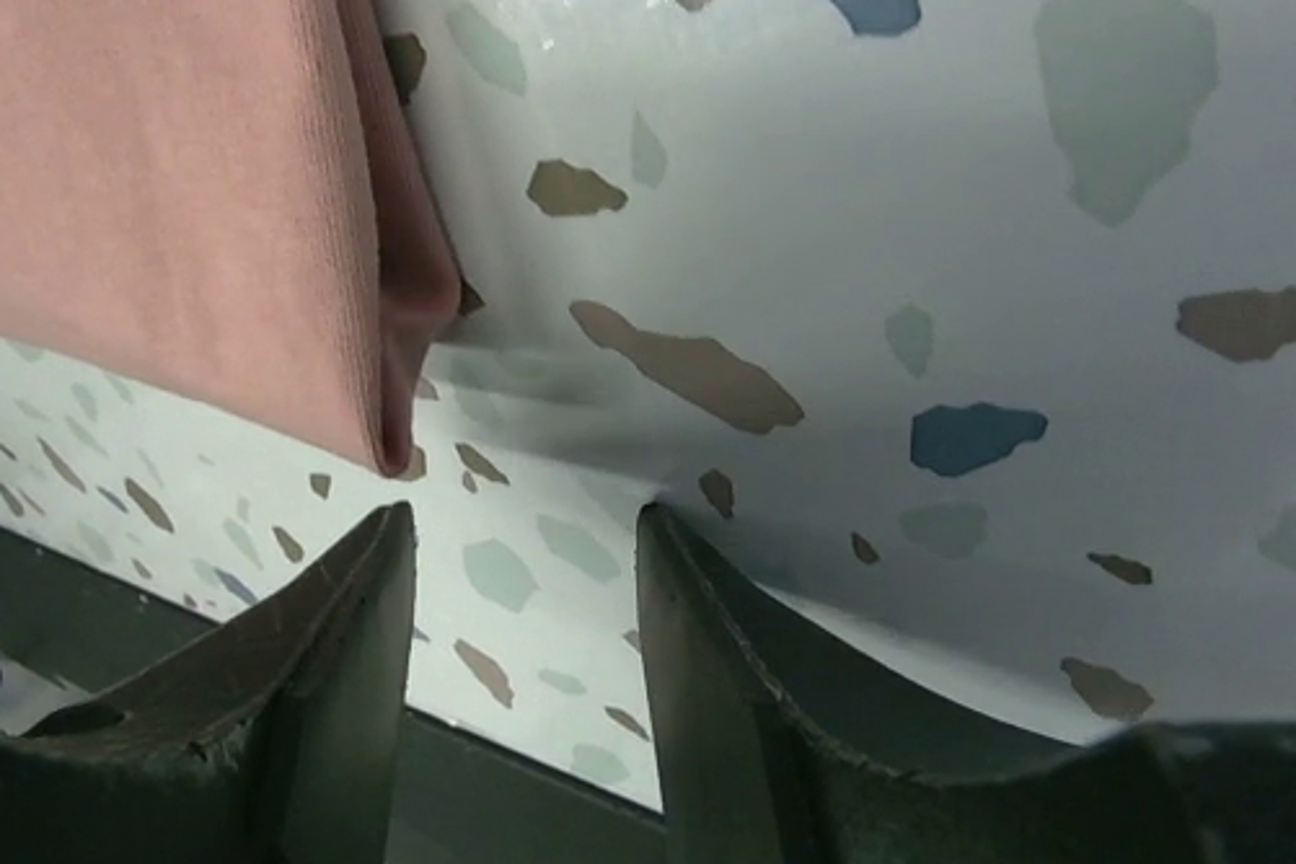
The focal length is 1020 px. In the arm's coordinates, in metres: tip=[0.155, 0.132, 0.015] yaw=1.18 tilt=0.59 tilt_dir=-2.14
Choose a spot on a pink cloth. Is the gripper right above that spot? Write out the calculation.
Pink cloth: at (37, 81)
Where the gripper would land: (561, 474)
Offset right in the picture ≈ -0.065 m
Offset up in the picture ≈ 0.056 m
Picture right, in the arm's axes = (cos(yaw), sin(yaw)) = (cos(1.18), sin(1.18)) = (0.381, 0.925)
Picture up, in the arm's axes = (-sin(yaw), cos(yaw)) = (-0.925, 0.381)
Move = offset right × picture right + offset up × picture up = -0.065 × (0.381, 0.925) + 0.056 × (-0.925, 0.381) = (-0.077, -0.039) m
New position = tip + move = (0.155, 0.132) + (-0.077, -0.039) = (0.078, 0.093) m
Distance to move = √((-0.077)² + (-0.039)²) = 0.086 m
Lined up (within 0.02 m)? 0.086 ≥ 0.02, so no
